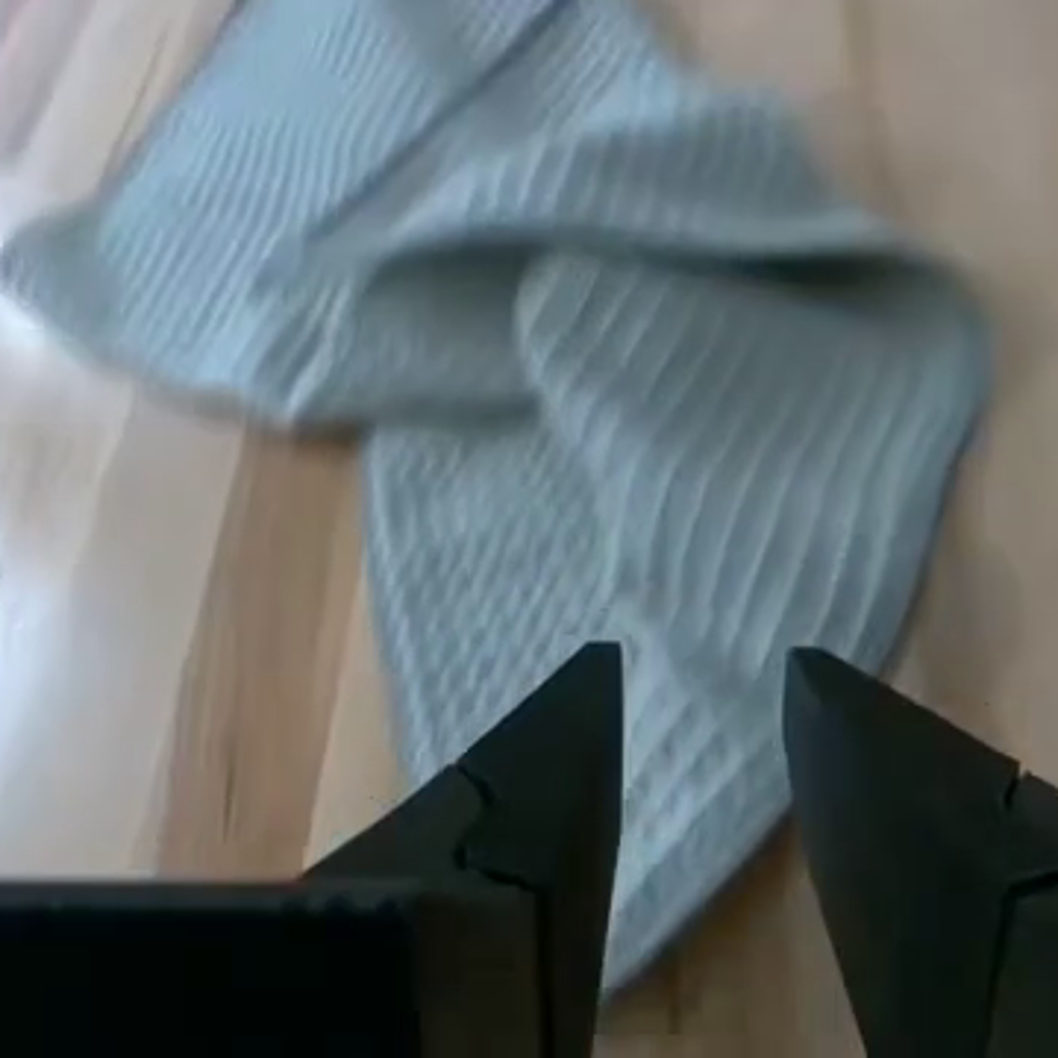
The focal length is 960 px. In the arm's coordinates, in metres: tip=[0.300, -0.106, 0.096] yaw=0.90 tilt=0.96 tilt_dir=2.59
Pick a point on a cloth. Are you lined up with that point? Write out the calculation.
Cloth: at (486, 245)
Going straight down, the gripper lands at: (749, 902)
Gap right in the image ~ -0.057 m
Gap up in the image ~ 0.172 m
Image right, in the arm's axes = (cos(yaw), sin(yaw)) = (cos(0.90), sin(0.90)) = (0.622, 0.783)
Image up, in the arm's axes = (-sin(yaw), cos(yaw)) = (-0.783, 0.622)
Move = gap right * image right + gap up * image up = -0.057 * (0.622, 0.783) + 0.172 * (-0.783, 0.622) = (-0.170, 0.062) m
New position = tip + move = (0.300, -0.106) + (-0.170, 0.062) = (0.130, -0.044) m
Distance to move = sqrt((-0.170)**2 + 0.062**2) = 0.181 m
Lined up (within 0.02 m)? 0.181 >= 0.02, so no
